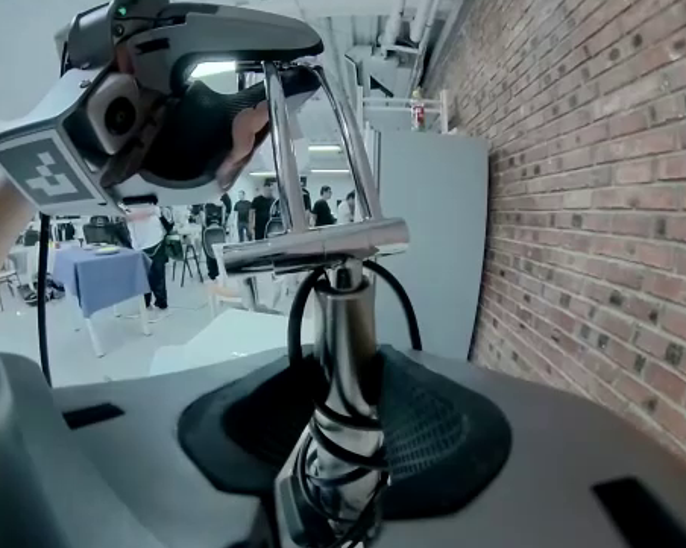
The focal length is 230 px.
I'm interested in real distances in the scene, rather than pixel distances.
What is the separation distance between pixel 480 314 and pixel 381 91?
2.096 m

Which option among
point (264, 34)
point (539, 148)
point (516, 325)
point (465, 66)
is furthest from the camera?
point (465, 66)

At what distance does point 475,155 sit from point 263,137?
1.040 m

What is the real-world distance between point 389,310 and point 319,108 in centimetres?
349.7

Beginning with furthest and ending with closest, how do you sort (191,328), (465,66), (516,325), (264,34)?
(191,328)
(465,66)
(516,325)
(264,34)

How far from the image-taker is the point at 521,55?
1.636 ft

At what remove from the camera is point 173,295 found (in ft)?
9.098

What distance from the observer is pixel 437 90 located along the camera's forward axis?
4.917 feet

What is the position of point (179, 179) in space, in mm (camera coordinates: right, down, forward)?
(-86, -46, 98)

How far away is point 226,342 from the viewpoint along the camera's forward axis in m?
0.577

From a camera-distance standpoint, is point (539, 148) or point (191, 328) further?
point (191, 328)

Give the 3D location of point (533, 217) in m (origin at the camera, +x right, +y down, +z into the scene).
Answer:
(0.693, -0.179, 0.670)

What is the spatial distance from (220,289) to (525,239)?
1.750m

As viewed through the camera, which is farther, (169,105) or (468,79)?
(468,79)

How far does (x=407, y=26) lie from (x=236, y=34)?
226.3 cm

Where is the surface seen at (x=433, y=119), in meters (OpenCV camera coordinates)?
(0.677, -1.123, 1.380)

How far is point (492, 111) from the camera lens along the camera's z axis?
811 mm

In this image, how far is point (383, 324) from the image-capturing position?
106.1 centimetres

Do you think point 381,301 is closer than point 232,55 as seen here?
No

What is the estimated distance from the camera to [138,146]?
8.4cm

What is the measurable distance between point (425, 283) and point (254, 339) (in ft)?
2.415

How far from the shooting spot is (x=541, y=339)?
64.4cm

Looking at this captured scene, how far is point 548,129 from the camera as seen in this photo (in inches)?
19.94
